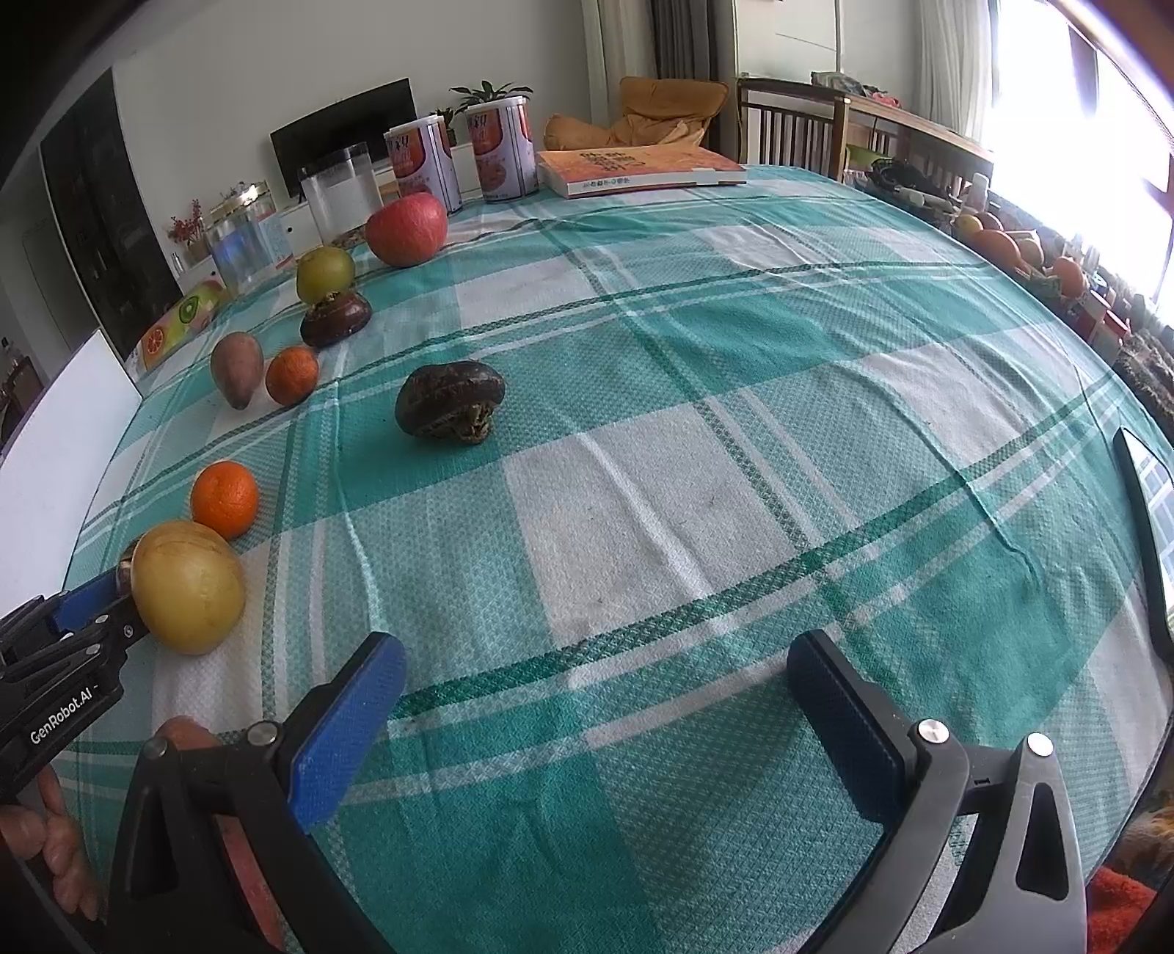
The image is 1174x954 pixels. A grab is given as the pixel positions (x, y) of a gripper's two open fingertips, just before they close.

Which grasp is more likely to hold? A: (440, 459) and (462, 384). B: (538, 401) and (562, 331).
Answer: A

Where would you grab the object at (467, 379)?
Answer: [[372, 445], [535, 380]]

